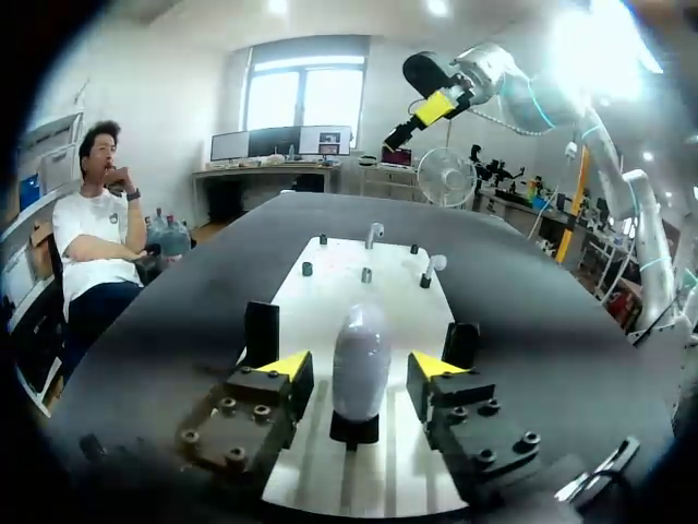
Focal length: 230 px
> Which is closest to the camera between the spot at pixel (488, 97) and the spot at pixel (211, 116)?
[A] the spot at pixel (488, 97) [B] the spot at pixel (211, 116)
A
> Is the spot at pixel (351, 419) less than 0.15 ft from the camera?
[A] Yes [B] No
B
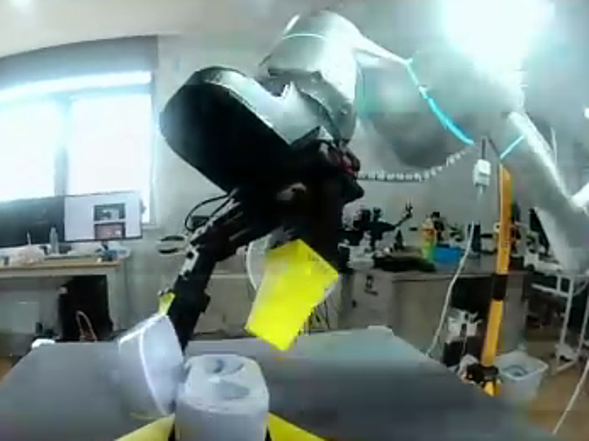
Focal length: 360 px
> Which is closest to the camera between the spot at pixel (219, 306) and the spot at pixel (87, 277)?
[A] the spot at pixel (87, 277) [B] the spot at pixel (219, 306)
A
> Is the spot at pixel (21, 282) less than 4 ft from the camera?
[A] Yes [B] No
B
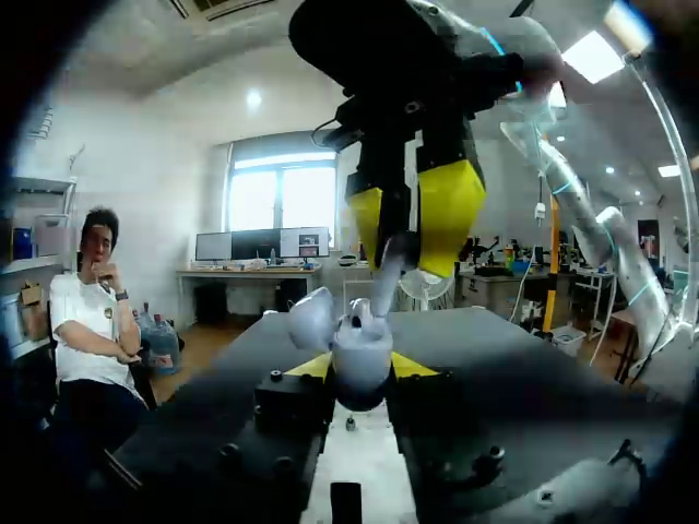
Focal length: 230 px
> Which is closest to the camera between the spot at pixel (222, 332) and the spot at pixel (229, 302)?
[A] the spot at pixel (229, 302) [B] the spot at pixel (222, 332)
B
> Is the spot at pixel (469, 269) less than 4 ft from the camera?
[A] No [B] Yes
A
